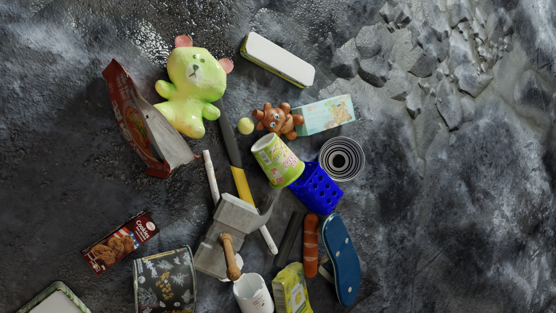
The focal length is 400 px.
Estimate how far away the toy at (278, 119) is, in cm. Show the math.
Edges: (254, 109), (302, 124)
Actual size across the line of sight ≈ 12.1 cm
Apparent size = √((302 − 254)² + (124 − 109)²) = 50 px
Distance from the camera = focal length × actual size ÷ apparent size = 400 × 12.1 ÷ 50 = 96.8 cm
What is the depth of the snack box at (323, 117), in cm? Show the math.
Edges: (295, 126), (354, 110)
Actual size across the line of sight ≈ 16.0 cm
Apparent size = √((354 − 295)² + (126 − 110)²) = 61 px
Distance from the camera = focal length × actual size ÷ apparent size = 400 × 16.0 ÷ 61 = 104.9 cm
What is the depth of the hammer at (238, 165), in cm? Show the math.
Edges: (219, 99), (261, 227)
Actual size across the line of sight ≈ 31.0 cm
Apparent size = √((261 − 219)² + (227 − 99)²) = 135 px
Distance from the camera = focal length × actual size ÷ apparent size = 400 × 31.0 ÷ 135 = 91.9 cm
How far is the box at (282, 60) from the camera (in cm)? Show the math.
Edges: (242, 41), (313, 80)
Actual size across the line of sight ≈ 20.1 cm
Apparent size = √((313 − 242)² + (80 − 41)²) = 81 px
Distance from the camera = focal length × actual size ÷ apparent size = 400 × 20.1 ÷ 81 = 99.3 cm
